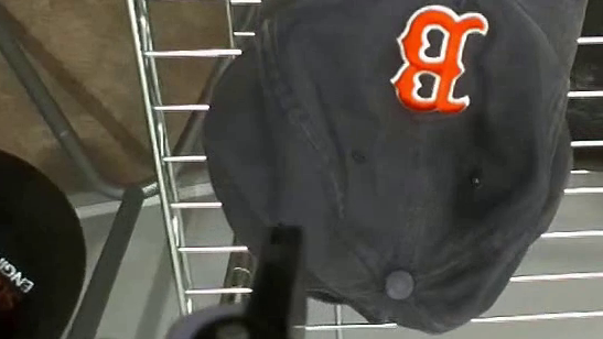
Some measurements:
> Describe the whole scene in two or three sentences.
A dark, worn-looking baseball cap with a white-edged orange-red letter on its front sits on a wire rack, with the letter appearing upside down. At the left edge is part of a dark rounded object with some pale lettering, and a blurry dark shape, possibly part of the gripper, pokes in from the bottom. Behind the rack are a brownish area and a paler gray surface.
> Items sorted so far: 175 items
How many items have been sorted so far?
175 items
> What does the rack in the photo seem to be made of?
Metal wire
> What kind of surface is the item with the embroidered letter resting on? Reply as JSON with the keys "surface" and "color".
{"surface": "wire rack", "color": "silver"}
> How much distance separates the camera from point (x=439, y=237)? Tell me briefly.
Point (x=439, y=237) appears at a camera distance of 37.8 cm.
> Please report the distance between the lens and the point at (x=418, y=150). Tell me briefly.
The point at (x=418, y=150) sits 37.3 cm from the camera.
